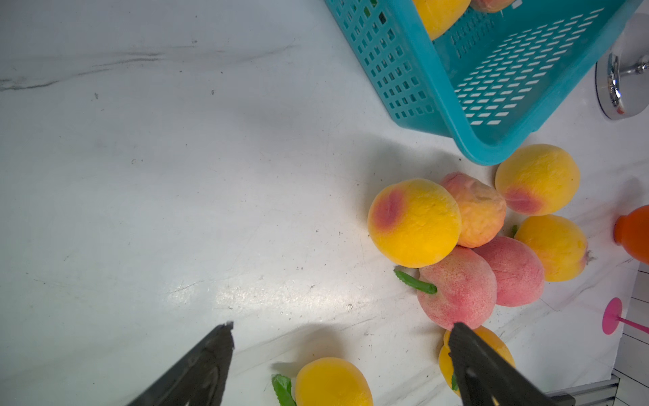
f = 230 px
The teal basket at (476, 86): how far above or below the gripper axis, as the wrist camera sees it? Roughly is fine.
Up 83 millimeters.

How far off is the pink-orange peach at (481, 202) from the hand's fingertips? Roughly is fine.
About 190 millimeters.

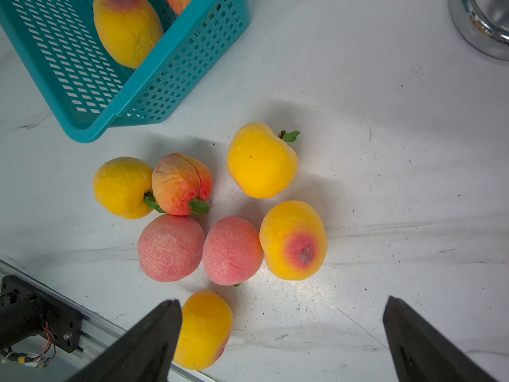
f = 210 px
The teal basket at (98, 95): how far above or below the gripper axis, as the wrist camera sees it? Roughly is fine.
Up 67 millimeters.

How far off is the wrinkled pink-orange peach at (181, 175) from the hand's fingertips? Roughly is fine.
About 202 millimeters.

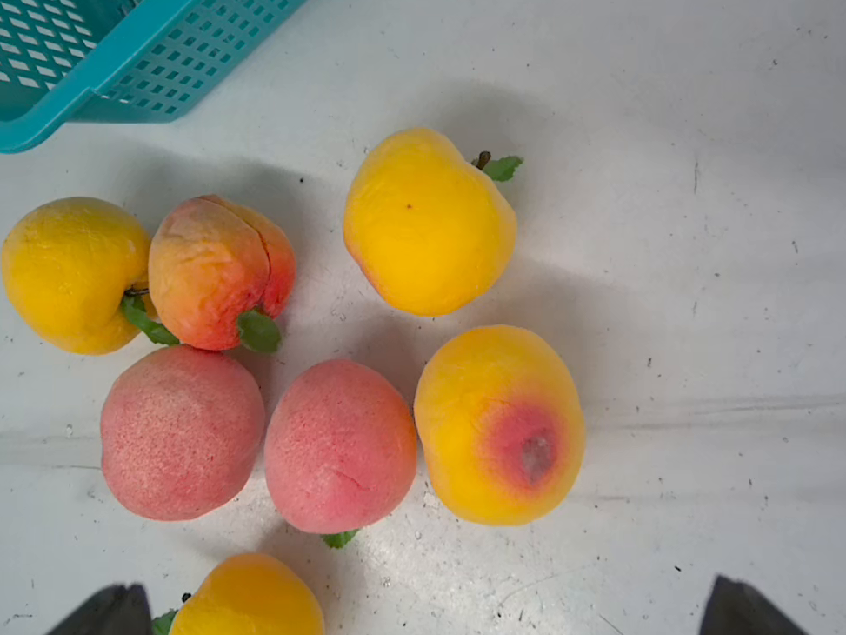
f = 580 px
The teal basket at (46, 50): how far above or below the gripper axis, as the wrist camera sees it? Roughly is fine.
Up 54 millimeters.

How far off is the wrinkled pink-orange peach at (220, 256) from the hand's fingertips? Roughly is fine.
About 209 millimeters.

